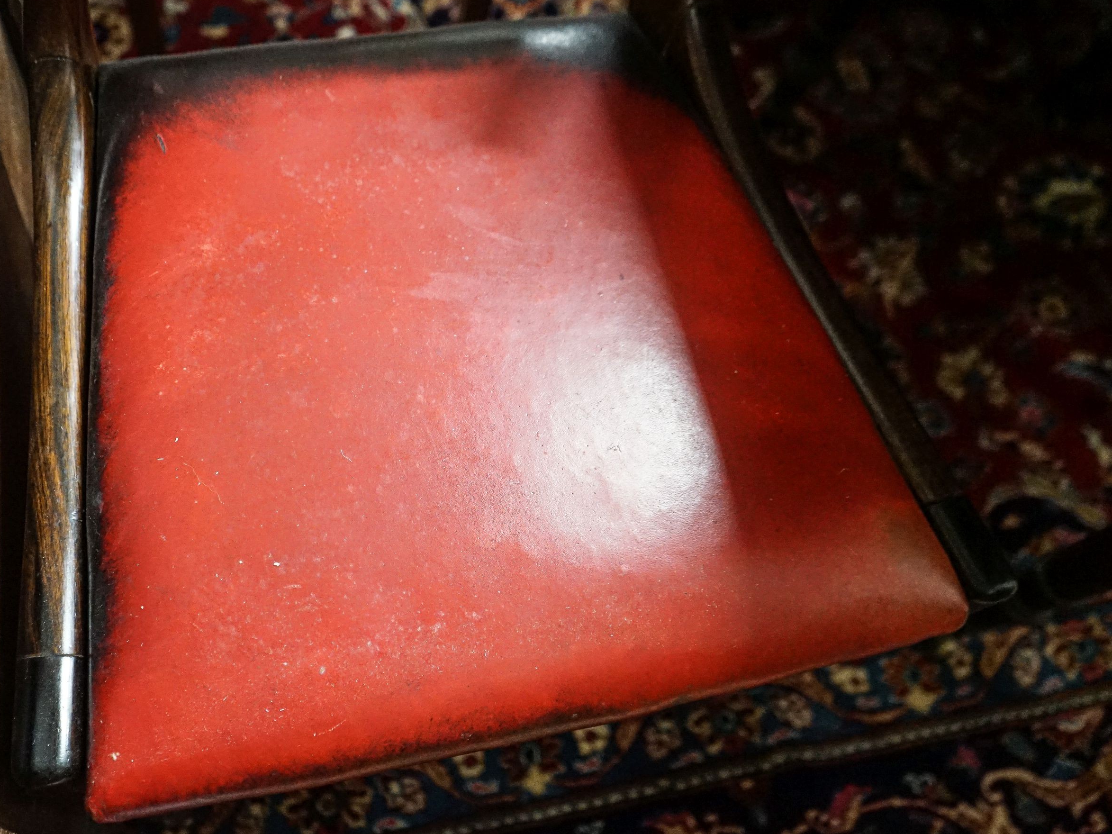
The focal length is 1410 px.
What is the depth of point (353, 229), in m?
0.772
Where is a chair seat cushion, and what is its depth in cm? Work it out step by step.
Location: (449, 414)
Opposite edges: (94, 358), (904, 485)
Span in the image = sqrt((904 - 94)^2 + (485 - 358)^2) = 820 px
Real span: about 42.0 cm
Depth = focal length * real span / span in the image = 1410 * 42.0 / 820 = 72.2 cm
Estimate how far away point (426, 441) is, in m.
0.714
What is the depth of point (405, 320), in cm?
74.6
